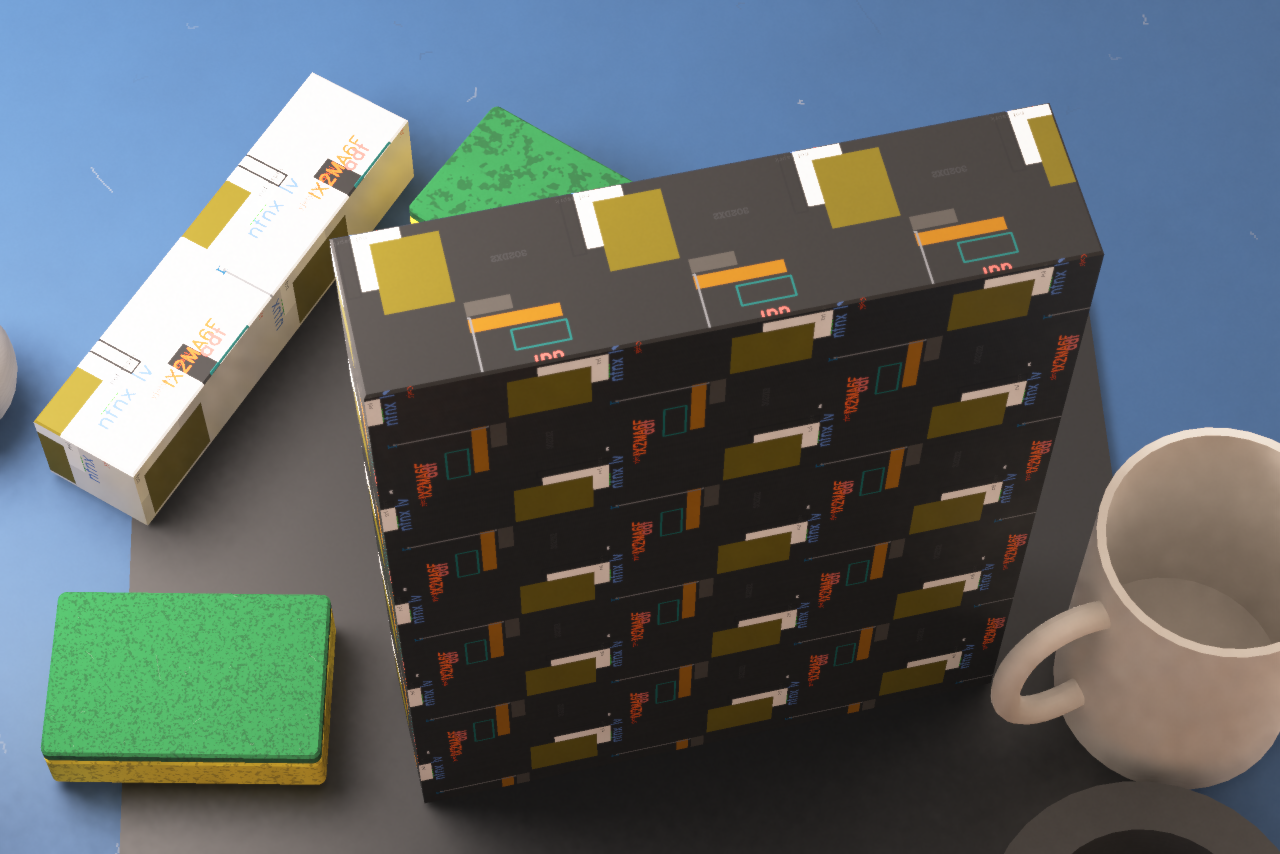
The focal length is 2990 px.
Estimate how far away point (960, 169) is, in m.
0.838
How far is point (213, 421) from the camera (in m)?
1.115
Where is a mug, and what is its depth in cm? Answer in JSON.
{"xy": [1194, 584], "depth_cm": 109.3}
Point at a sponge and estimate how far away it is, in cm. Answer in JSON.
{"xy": [190, 688], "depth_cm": 104.6}
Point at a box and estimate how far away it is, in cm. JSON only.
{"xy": [713, 441], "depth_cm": 86.8}
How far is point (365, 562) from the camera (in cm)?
109.9
